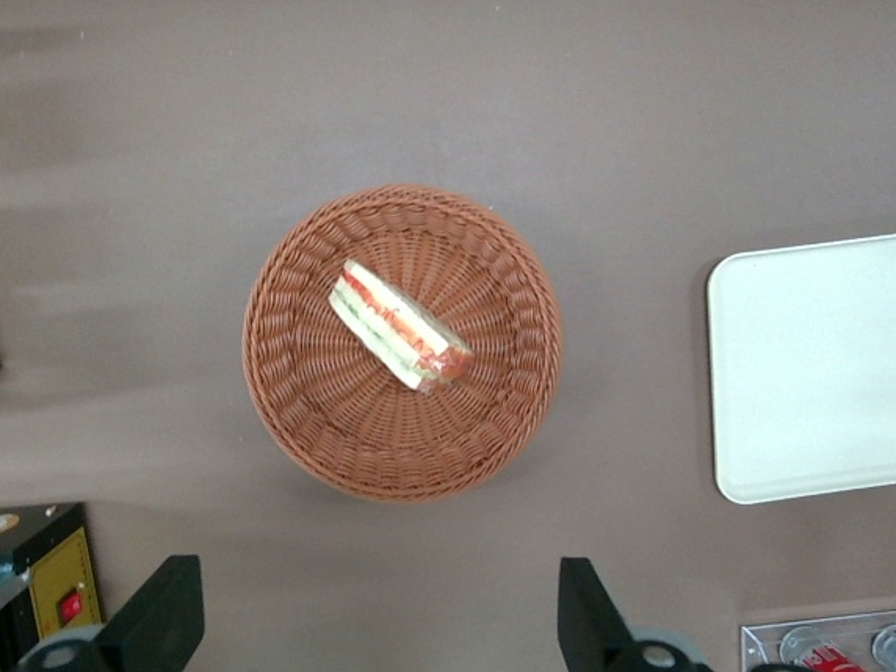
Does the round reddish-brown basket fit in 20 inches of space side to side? yep
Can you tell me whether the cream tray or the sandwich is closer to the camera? sandwich
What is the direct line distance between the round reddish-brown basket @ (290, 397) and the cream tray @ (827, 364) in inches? 21.9
